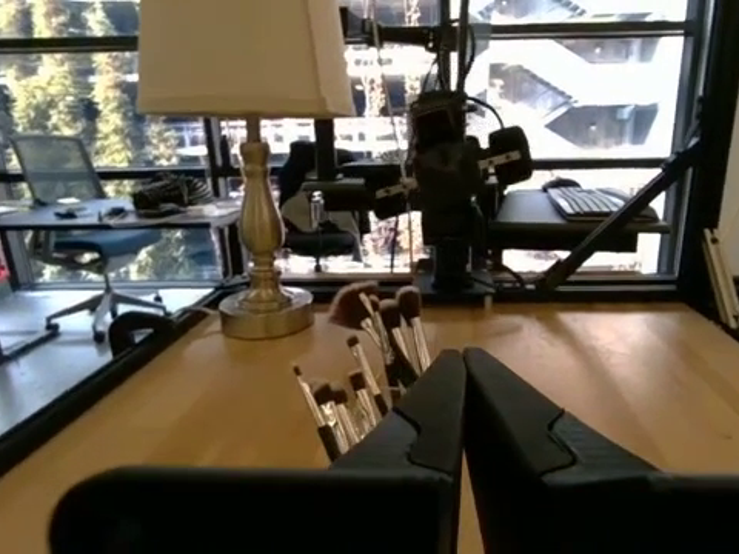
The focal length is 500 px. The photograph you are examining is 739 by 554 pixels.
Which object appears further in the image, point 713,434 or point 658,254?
point 658,254

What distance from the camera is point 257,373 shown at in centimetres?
56.0

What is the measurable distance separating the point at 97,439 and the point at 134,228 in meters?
2.078

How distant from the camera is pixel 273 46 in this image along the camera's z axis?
57.3cm

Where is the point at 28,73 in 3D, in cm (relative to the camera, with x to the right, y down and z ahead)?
(-221.1, -133.0, 346.6)

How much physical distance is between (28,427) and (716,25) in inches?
35.28

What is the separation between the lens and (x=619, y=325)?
63.7 cm

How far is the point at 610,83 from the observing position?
11.116 ft

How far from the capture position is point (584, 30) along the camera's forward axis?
3337mm

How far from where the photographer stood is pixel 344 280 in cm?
86.0

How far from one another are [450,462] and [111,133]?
3944 mm

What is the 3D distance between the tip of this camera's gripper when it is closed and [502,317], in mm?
612

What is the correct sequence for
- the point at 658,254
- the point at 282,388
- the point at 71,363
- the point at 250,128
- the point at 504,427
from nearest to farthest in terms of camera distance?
the point at 504,427 < the point at 282,388 < the point at 250,128 < the point at 658,254 < the point at 71,363

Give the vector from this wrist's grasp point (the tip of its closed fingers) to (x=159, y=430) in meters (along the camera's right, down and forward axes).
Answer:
(-0.206, 0.116, 0.351)

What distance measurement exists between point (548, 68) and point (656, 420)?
3.536 m

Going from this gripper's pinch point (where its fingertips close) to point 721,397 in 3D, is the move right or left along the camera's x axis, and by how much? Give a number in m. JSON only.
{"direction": "right", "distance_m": 0.320}

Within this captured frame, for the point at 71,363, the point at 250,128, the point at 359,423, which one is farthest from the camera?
the point at 71,363

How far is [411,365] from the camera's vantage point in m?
0.373

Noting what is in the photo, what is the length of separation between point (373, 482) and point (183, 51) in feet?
2.135

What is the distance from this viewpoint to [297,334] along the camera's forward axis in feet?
2.179

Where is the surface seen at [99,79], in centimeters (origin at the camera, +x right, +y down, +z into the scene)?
(-174.9, -128.9, 341.9)

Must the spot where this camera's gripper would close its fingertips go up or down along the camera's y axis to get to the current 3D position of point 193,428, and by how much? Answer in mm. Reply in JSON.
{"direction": "down", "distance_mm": 115}

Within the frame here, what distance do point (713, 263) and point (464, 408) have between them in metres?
0.737

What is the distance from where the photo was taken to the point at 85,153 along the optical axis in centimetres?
330.2

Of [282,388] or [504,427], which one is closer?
[504,427]

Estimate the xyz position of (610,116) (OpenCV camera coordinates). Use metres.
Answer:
(1.735, -1.159, 3.436)

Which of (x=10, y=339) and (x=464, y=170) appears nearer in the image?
(x=464, y=170)
